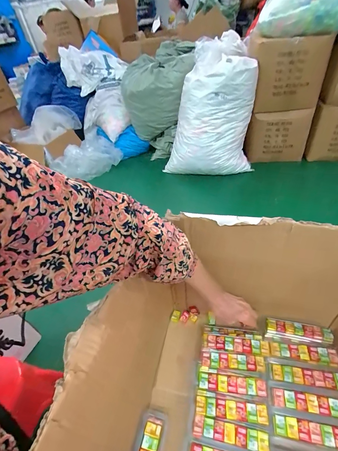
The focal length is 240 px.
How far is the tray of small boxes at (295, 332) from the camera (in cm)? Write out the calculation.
Edge pixels: (265, 326), (333, 337)
True size ≈ 14.3 cm
Size in pixels = √((333 - 265)² + (337 - 326)²) = 69 px
Depth = focal length × true size / size in pixels = 240 × 14.3 / 69 = 49.7 cm
